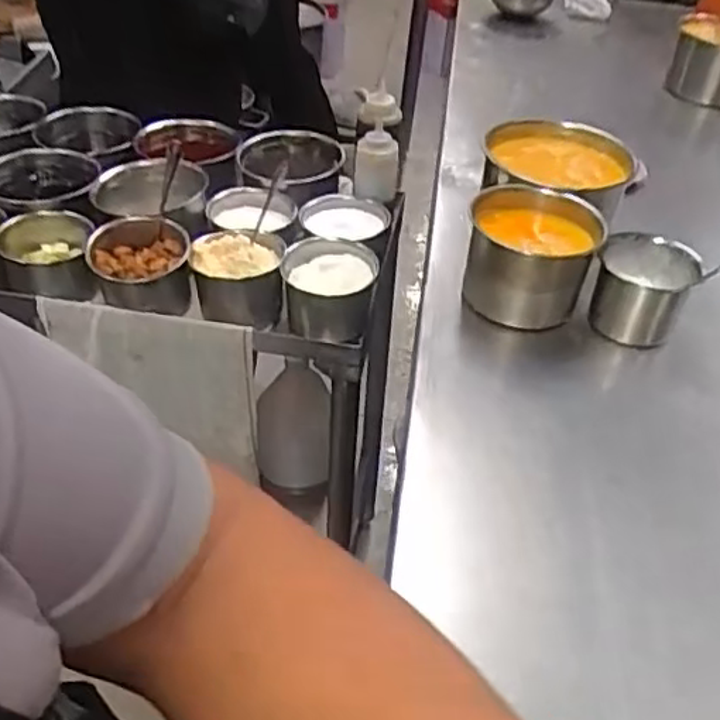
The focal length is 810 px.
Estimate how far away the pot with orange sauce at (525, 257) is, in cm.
95.3
